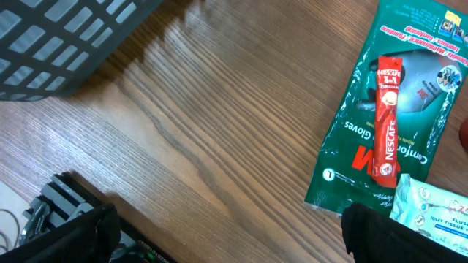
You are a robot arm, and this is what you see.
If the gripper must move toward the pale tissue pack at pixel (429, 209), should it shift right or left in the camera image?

right

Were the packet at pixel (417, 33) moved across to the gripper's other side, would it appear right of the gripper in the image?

no

